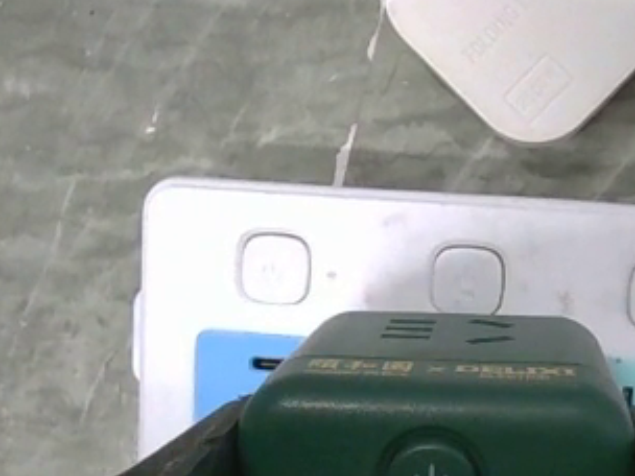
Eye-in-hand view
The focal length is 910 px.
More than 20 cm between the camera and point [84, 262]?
Yes.
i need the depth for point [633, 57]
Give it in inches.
Roughly 7.7 in.
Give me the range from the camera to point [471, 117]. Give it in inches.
Approximately 8.7 in.
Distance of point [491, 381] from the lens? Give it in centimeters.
I'd say 12.2 cm.
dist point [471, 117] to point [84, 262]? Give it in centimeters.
Somewhere around 10.5 cm.
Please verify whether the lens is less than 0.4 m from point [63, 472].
Yes.
